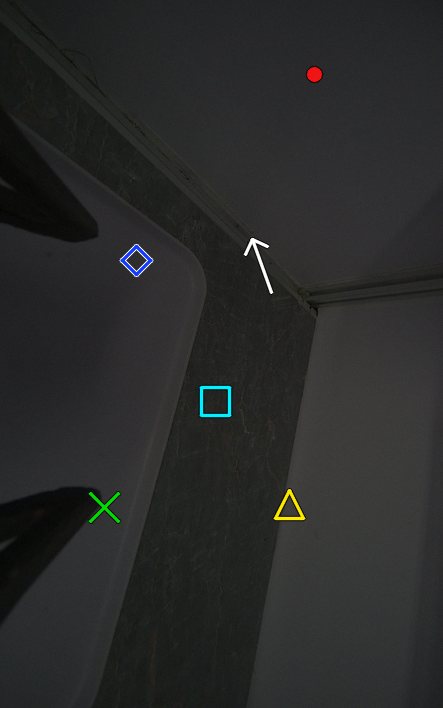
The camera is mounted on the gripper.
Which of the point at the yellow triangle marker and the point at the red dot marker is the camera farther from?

The point at the yellow triangle marker.

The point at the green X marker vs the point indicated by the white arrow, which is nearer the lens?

The point at the green X marker.

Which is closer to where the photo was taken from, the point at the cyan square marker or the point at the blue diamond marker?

The point at the blue diamond marker.

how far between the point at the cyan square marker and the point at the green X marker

~13.3 cm.

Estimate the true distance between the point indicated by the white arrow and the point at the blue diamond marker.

~22.7 cm.

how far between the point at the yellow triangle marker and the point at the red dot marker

~49.6 cm.

